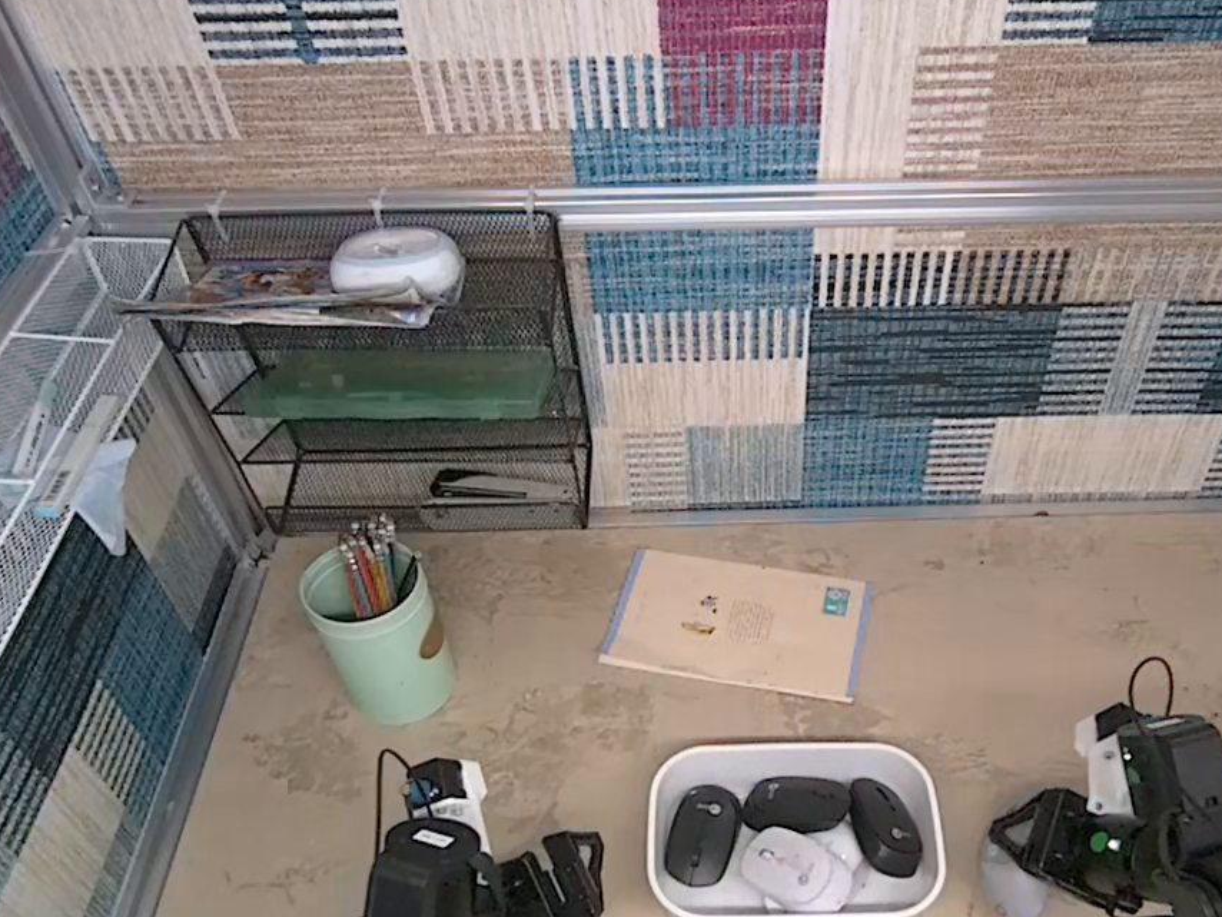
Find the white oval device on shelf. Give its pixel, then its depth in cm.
(428, 262), 89.6 cm
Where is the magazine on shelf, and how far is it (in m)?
(279, 292), 0.934 m
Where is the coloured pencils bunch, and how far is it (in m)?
(377, 571), 0.975 m
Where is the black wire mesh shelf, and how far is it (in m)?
(471, 417), 0.949 m
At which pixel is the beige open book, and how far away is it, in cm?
(680, 615), 112.9 cm
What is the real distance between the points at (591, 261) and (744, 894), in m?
0.60
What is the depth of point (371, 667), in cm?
100.6
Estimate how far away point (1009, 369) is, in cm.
113.6
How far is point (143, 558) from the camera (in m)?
1.05
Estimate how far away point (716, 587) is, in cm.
116.3
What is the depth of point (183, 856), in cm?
98.2
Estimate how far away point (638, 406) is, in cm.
116.0
